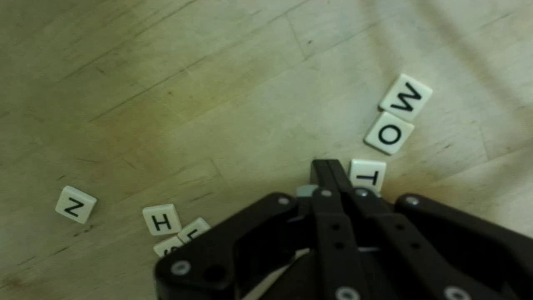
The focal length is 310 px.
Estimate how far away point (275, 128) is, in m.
0.161
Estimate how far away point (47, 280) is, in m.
0.209
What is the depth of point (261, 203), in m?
0.119
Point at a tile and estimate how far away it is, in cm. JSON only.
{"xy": [76, 202], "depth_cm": 17.8}
